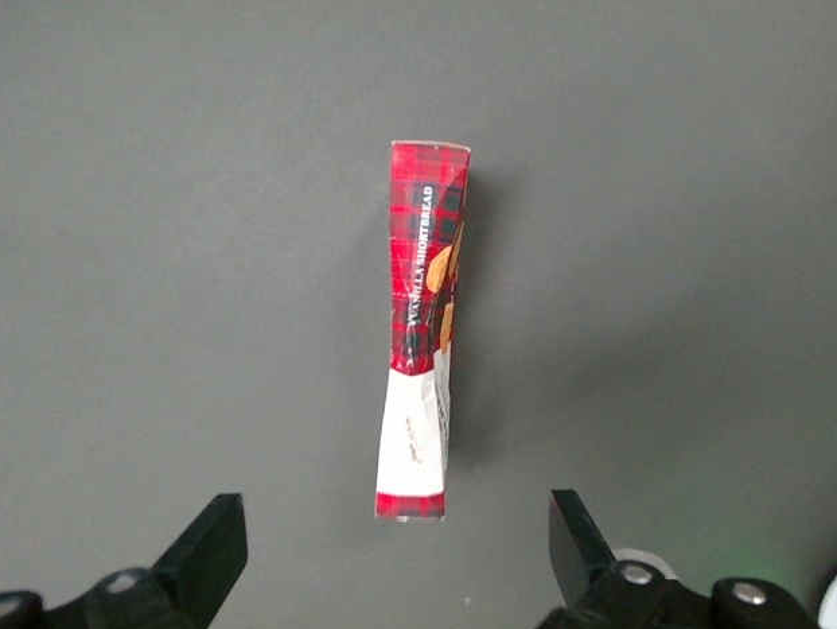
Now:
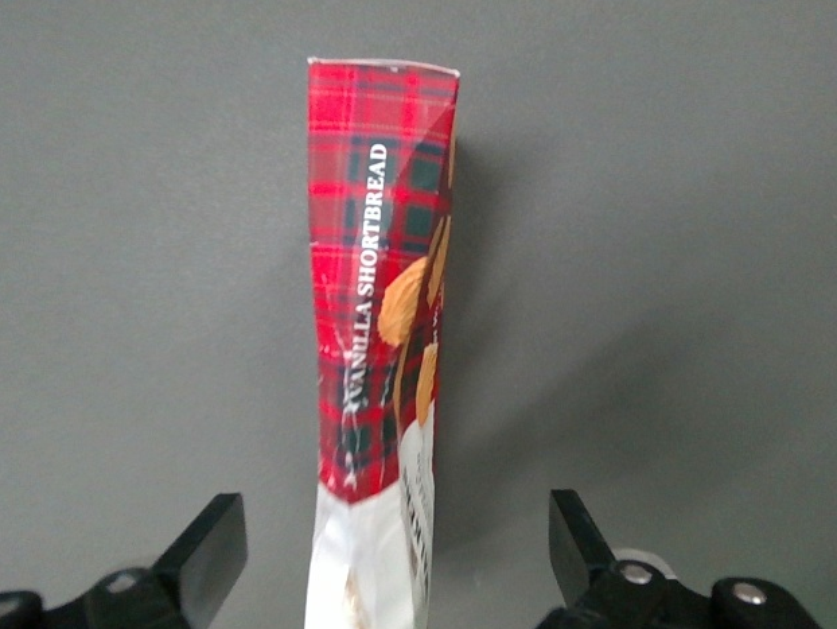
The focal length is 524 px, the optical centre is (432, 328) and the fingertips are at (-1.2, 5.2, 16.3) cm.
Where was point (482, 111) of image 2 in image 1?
[484, 152]
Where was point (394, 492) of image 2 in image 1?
[432, 374]
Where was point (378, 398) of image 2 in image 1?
[425, 320]
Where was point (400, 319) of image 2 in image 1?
[437, 278]
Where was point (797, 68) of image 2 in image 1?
[691, 132]
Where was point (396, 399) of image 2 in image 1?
[432, 328]
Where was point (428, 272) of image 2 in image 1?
[450, 256]
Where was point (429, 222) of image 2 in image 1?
[453, 227]
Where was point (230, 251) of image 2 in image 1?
[318, 242]
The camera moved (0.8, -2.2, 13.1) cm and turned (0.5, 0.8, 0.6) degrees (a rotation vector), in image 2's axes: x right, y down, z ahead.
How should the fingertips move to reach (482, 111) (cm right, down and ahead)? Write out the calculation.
Match in image 1: (484, 152)
Lens distortion: small
Corrected for the turn = (484, 152) rotated by (-0.5, -0.8, -0.6) degrees = (475, 157)
Disparity in y = 157 - 111 = 46 px
Pixels from centre = 157 - 328 = -171 px
Depth = (focal length × move down - pixels from centre × move ahead) / disparity = (524 × (-2.2) - (-171) × 13.1) / 46 = (-1152.8 - (-2240.1)) / 46 = 1087.3 / 46 = 23.6 cm
Right of the camera = (x - centre x) × depth / focal length = (482 - 432) × 23.6 / 524 = 2.3 cm
Down from the camera = (y - centre y) × depth / focal length = (111 - 328) × 23.6 / 524 = -9.8 cm
Offset = (right, down, depth) - fingertips = (2.3, -9.8, 23.6) - (-1.2, 5.2, 16.3) = (3.5, -15.0, 7.3) cm
Between the fingers? no
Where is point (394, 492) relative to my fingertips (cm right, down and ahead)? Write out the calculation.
Match in image 1: (432, 374)
Lens distortion: small
Corrected for the turn = (432, 374) rotated by (-0.5, -0.8, -0.6) degrees = (425, 379)
Disparity in y = 379 - 492 = -113 px
Pixels from centre = 379 - 328 = 51 px
Depth = (focal length × move down - pixels from centre × move ahead) / disparity = (524 × (-2.2) - 51 × 13.1) / (-113) = (-1152.8 - 668.1) / (-113) = -1820.9 / (-113) = 16.1 cm
Right of the camera = (x - centre x) × depth / focal length = (394 - 432) × 16.1 / 524 = -1.2 cm
Down from the camera = (y - centre y) × depth / focal length = (492 - 328) × 16.1 / 524 = 5.0 cm
Offset = (right, down, depth) - fingertips = (-1.2, 5.0, 16.1) - (-1.2, 5.2, 16.3) = (0.0, -0.2, -0.2) cm
Between the fingers? yes
